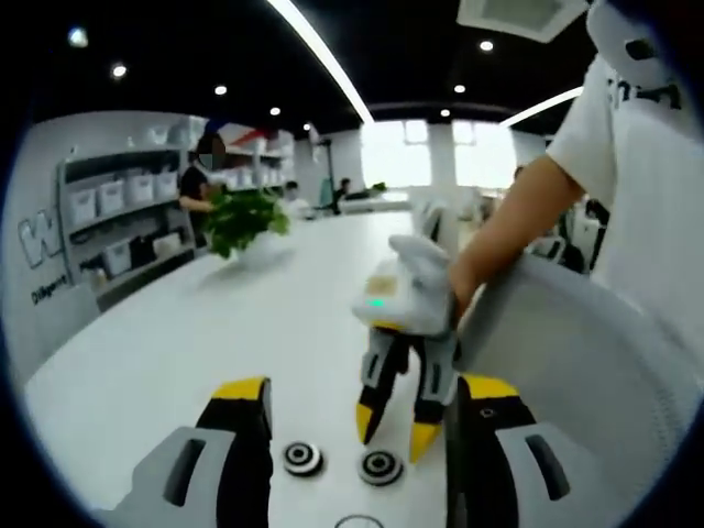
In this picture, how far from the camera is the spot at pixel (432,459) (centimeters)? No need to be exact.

Around 17cm

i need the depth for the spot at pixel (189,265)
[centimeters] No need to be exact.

Around 100cm

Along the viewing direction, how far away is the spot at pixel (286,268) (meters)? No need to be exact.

Around 0.77m

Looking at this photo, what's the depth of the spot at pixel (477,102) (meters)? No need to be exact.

Around 3.25m

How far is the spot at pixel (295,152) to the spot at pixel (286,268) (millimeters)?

Around 5125mm

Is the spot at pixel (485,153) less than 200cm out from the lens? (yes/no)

No

